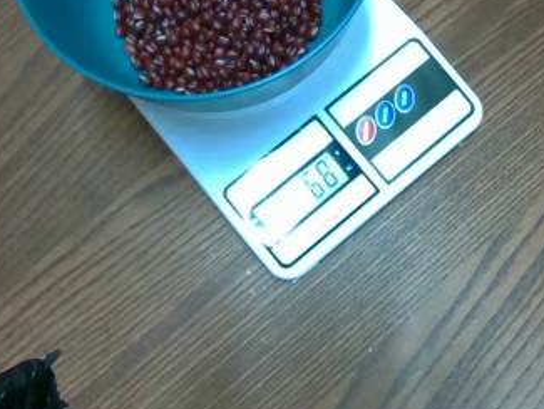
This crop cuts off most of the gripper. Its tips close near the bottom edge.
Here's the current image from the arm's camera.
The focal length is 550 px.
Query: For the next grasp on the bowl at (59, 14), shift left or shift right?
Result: left
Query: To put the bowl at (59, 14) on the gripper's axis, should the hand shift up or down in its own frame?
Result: up
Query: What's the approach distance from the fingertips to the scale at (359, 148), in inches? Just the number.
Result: 8.4
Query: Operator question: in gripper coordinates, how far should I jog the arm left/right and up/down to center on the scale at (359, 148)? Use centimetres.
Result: 1.8 right, then 3.6 down
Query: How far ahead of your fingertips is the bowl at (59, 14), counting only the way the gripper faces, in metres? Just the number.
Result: 0.194
